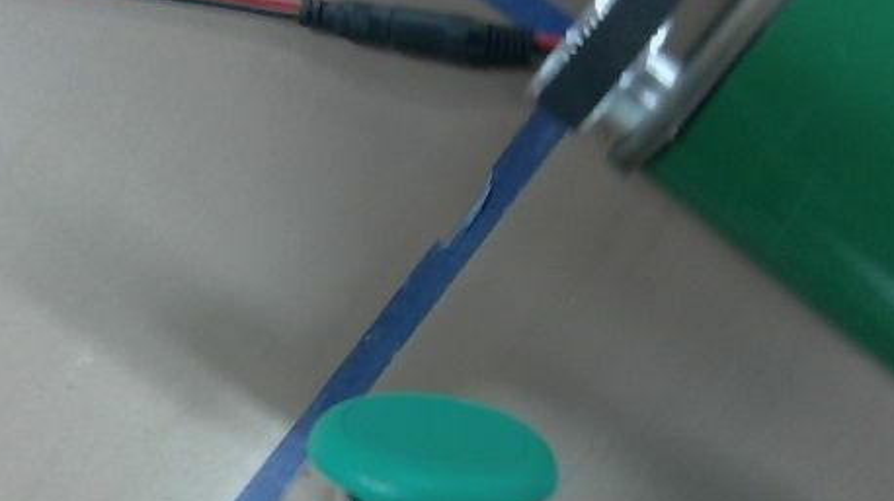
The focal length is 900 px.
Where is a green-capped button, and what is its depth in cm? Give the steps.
Location: (436, 466)
Opposite edges: (319, 467), (555, 467)
Size in the image = 555 - 319 = 236 px
Real size ~ 3.7 cm
Depth = focal length * real size / size in the image = 900 * 3.7 / 236 = 14.1 cm
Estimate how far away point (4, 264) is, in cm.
24.7
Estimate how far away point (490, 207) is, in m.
0.24
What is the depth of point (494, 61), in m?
0.24
